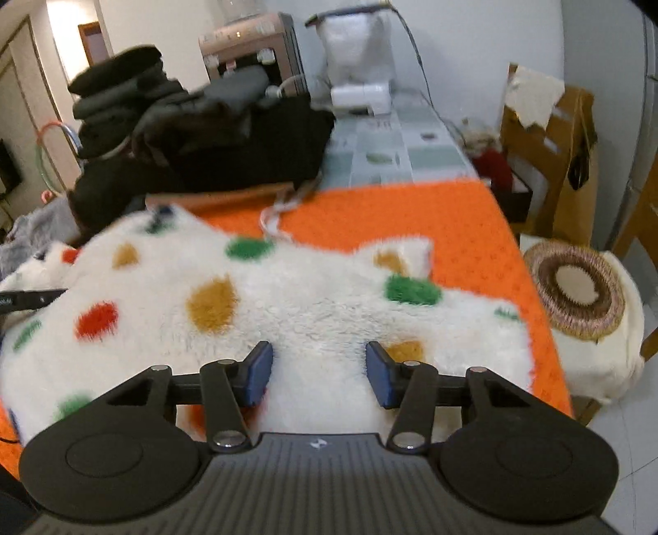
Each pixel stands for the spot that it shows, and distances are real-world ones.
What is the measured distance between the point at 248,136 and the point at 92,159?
422 millimetres

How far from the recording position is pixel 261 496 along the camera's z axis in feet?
0.140

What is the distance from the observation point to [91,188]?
0.416 metres

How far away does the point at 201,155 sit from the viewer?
399mm

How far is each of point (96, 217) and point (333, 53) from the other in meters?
0.640

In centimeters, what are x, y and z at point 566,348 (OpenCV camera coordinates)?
(55.3, 16.1, 50.3)

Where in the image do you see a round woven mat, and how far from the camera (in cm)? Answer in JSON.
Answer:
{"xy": [576, 288], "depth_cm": 58.8}

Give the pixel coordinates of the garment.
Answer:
[313, 313]

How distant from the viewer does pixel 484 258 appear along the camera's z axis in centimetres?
29.7

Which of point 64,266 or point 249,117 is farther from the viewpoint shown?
point 249,117

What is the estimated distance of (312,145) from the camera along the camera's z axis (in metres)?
0.396

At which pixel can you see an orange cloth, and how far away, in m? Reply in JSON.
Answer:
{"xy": [411, 214], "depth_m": 0.375}

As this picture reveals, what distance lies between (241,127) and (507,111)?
101.4 cm

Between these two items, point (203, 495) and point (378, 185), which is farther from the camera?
point (378, 185)

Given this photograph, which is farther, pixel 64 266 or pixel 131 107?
pixel 131 107

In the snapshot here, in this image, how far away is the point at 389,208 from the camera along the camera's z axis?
0.393 meters

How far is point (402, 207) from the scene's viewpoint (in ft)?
1.274

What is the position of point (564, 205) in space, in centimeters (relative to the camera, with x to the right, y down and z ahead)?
(66.3, -19.1, 61.5)

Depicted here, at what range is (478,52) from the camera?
2.612 ft

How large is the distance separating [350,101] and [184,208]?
499 mm
